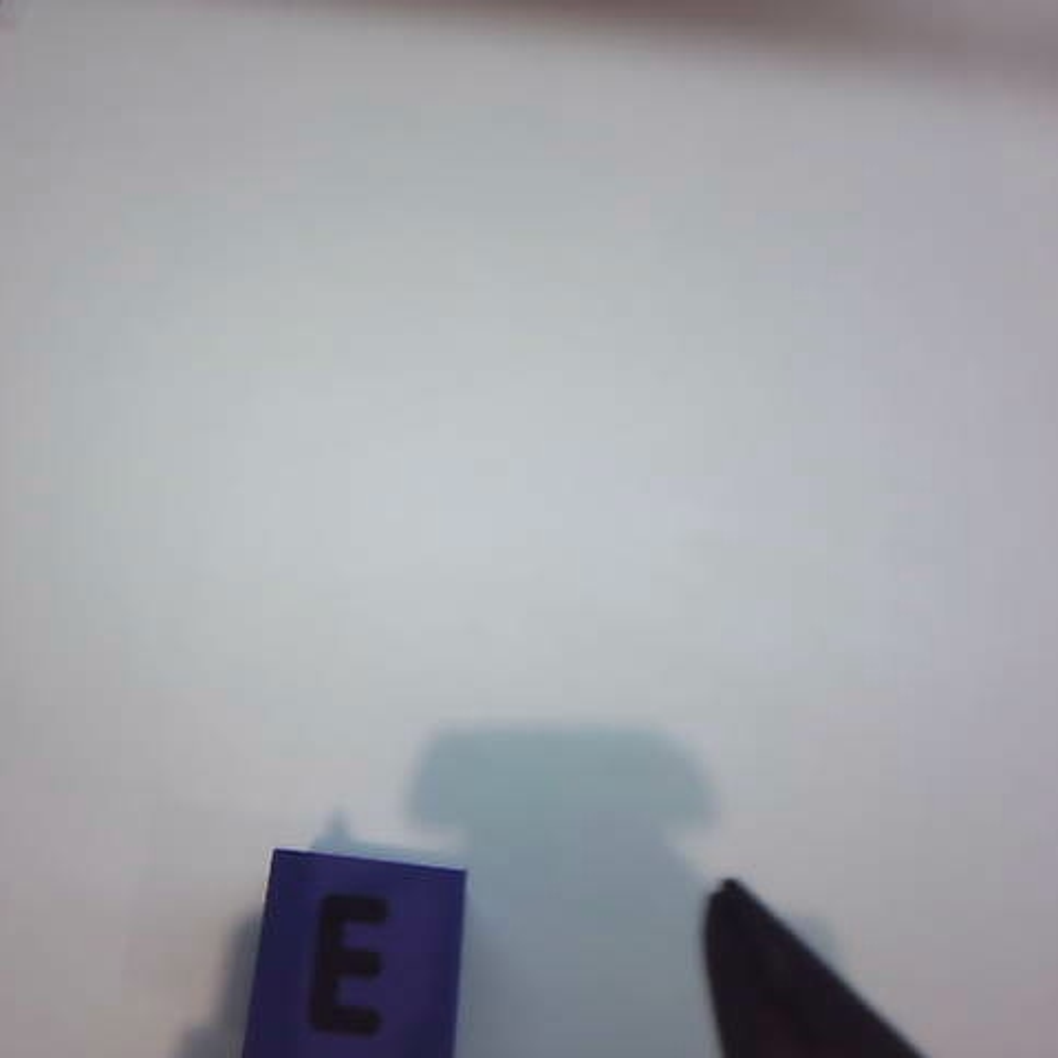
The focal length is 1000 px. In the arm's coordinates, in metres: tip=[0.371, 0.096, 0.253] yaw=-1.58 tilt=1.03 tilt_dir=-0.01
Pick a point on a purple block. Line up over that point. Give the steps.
Purple block: at (358, 962)
Spot straight below the gripper: (379, 996)
Offset right in the picture ≈ -0.006 m
Offset up in the picture ≈ 0.008 m
Picture right, in the arm's axes = (cos(yaw), sin(yaw)) = (cos(-1.58), sin(-1.58)) = (-0.009, -1.000)
Picture up, in the arm's axes = (-sin(yaw), cos(yaw)) = (1.000, -0.009)
Move = offset right × picture right + offset up × picture up = -0.006 × (-0.009, -1.000) + 0.008 × (1.000, -0.009) = (0.008, 0.006) m
New position = tip + move = (0.371, 0.096) + (0.008, 0.006) = (0.379, 0.102) m
Length of the move = √(0.008² + 0.006²) = 0.010 m
Already lined up (within 0.02 m)? 0.010 < 0.02, so yes
